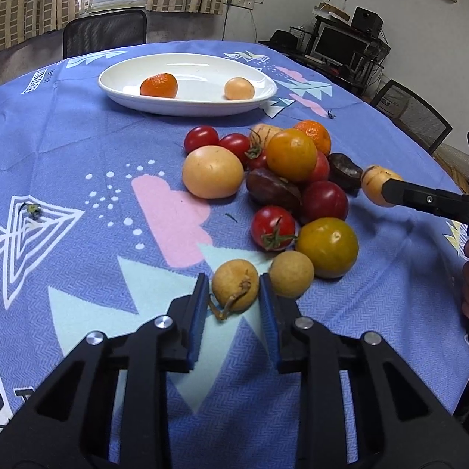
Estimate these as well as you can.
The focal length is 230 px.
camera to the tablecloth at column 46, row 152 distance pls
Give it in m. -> 0.169
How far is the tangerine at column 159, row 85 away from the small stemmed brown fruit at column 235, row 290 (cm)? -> 22.7
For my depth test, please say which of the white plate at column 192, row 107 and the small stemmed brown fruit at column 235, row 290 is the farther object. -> white plate
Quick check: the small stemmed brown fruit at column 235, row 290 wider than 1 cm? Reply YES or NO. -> YES.
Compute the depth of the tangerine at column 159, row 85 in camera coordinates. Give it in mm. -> 214
